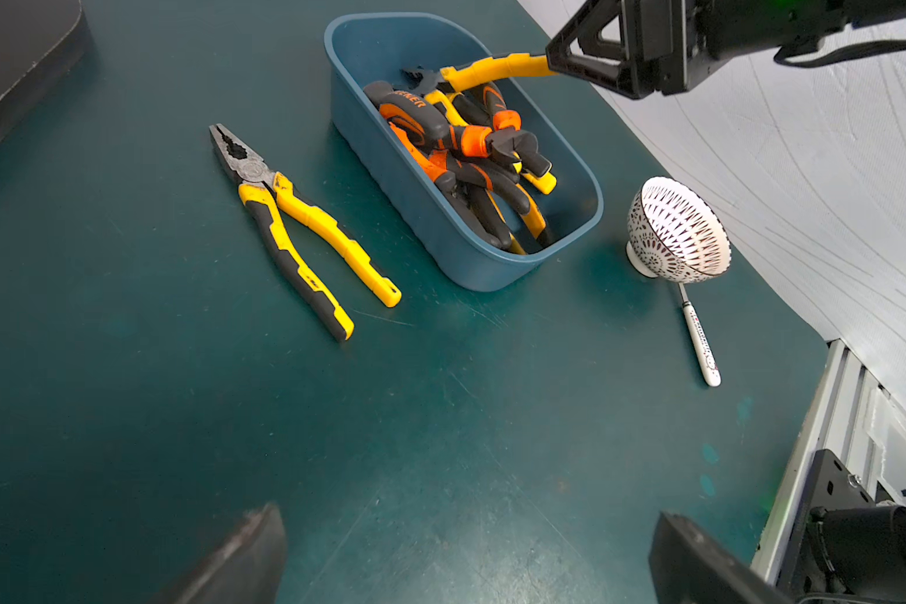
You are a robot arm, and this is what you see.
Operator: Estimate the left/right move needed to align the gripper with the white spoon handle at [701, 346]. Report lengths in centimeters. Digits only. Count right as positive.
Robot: 23.1
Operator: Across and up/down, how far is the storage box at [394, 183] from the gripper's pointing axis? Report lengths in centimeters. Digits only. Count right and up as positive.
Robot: -5.7, 3.7
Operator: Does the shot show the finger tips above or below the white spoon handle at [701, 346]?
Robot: below
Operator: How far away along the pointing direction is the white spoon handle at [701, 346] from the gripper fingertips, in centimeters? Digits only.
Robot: 27.1
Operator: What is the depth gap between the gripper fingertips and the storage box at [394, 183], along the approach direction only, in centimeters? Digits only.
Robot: 25.0
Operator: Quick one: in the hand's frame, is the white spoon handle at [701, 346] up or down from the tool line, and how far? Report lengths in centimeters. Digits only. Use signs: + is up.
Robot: -11.3
